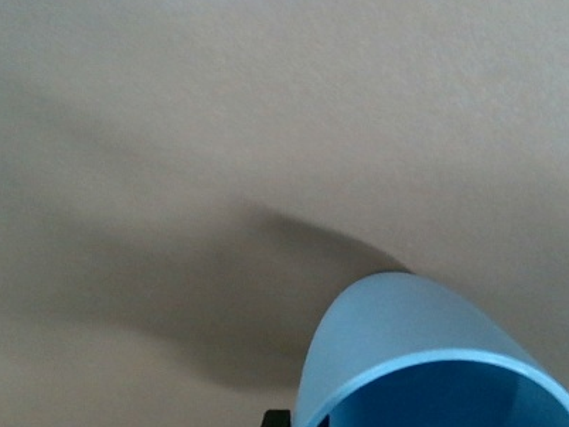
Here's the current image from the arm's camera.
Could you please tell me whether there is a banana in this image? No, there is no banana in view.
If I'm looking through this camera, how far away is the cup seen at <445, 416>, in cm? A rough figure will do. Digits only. 20
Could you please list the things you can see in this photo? A light blue cup-like object, a plain beige-grey surface and a small black part at the bottom edge are in view.
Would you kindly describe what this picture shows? The picture shows a light blue, hollow, cup-like object at the lower right, casting a soft shadow on a plain beige-grey surface.
